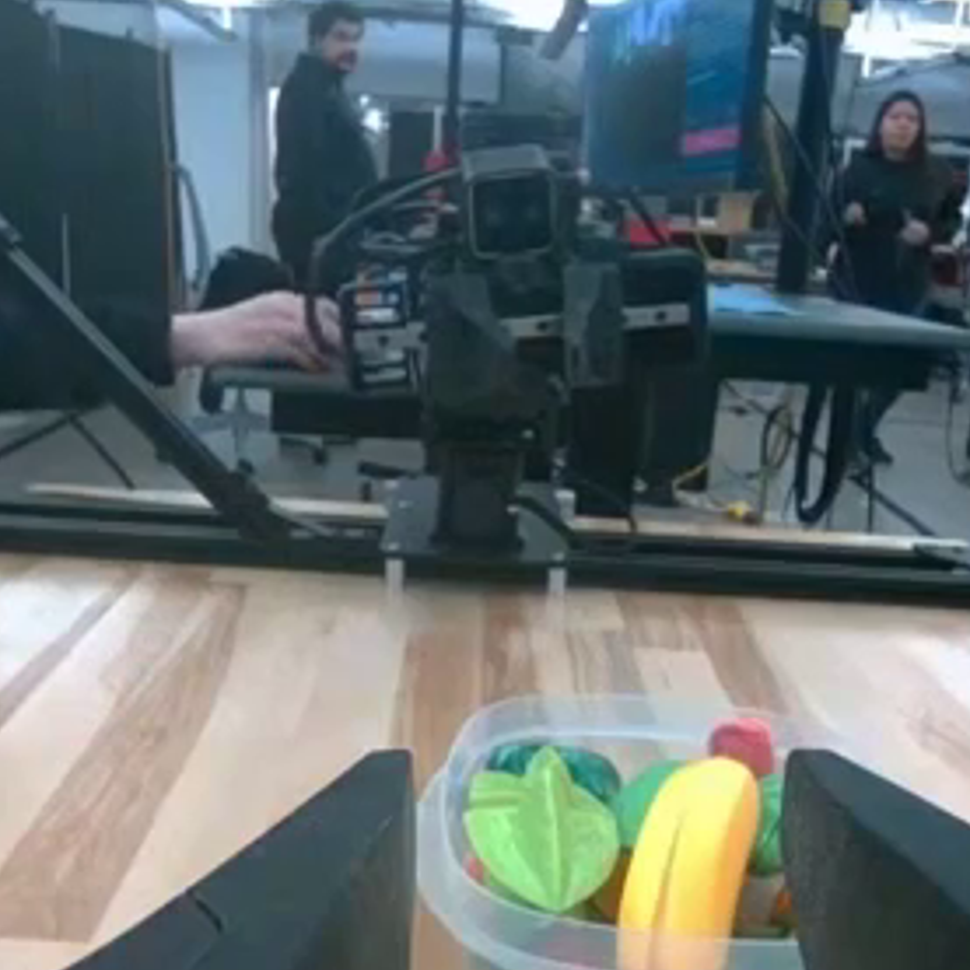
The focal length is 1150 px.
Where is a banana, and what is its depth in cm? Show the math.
Pixel: (695, 838)
Edge pixels: (631, 856), (740, 882)
Size in pixels = sqrt((740 - 631)^2 + (882 - 856)^2) = 112 px
Physical size: about 3.3 cm
Distance = focal length * physical size / size in pixels = 1150 * 3.3 / 112 = 33.9 cm
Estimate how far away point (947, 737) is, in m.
0.579
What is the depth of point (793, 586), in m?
0.775
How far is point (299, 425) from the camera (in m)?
1.120
